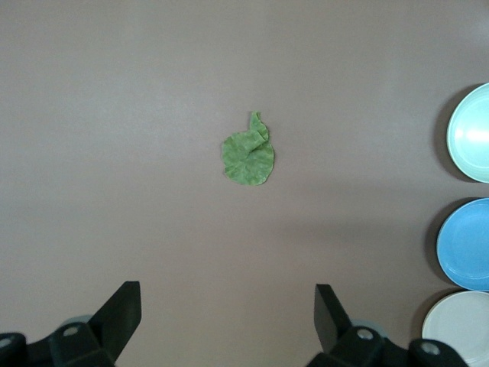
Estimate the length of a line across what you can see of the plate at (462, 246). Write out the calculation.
Real size ≈ 17.3 cm
Edges: (463, 206), (463, 287)
Size in pixels = 287 - 206 = 81 px
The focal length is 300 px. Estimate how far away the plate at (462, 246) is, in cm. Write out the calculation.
Distance = focal length * real size / size in pixels = 300 * 17.3 / 81 = 64.1 cm
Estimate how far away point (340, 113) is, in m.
0.597
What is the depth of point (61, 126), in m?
0.610
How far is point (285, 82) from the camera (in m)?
0.591
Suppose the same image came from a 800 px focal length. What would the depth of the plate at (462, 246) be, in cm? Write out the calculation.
Distance = focal length * real size / size in pixels = 800 * 17.3 / 81 = 170.9 cm
